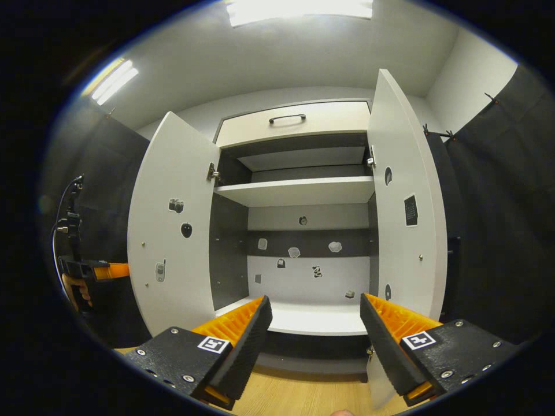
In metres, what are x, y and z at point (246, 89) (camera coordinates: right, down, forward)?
(-0.425, -1.497, 1.663)

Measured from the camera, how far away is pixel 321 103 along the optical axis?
50.7 centimetres

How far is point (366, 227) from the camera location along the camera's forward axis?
664 millimetres

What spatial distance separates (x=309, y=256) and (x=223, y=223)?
1.188 ft

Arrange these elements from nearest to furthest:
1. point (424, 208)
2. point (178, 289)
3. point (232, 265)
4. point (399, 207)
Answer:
point (424, 208) → point (399, 207) → point (178, 289) → point (232, 265)

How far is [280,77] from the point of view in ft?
4.861

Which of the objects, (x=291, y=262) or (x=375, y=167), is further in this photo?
(x=291, y=262)

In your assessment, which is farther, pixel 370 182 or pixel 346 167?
pixel 346 167

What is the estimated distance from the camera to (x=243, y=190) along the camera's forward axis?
1.958 ft

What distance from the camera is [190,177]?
1.538 ft

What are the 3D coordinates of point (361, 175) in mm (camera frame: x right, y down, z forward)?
(331, -150, 678)

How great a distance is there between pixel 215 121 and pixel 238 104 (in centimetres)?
31.3

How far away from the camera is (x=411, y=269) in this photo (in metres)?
0.182

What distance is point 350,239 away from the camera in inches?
26.56

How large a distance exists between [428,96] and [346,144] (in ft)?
6.446

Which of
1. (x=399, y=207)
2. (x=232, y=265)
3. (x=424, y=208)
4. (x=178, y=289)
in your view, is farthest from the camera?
(x=232, y=265)

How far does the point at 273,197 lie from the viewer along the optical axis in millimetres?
656

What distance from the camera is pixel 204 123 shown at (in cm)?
171.7

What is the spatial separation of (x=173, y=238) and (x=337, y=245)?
577 millimetres

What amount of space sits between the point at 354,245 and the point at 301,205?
0.937ft

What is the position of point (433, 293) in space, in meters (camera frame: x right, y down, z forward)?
(0.149, 0.098, 0.115)

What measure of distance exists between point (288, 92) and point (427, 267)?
204.0cm
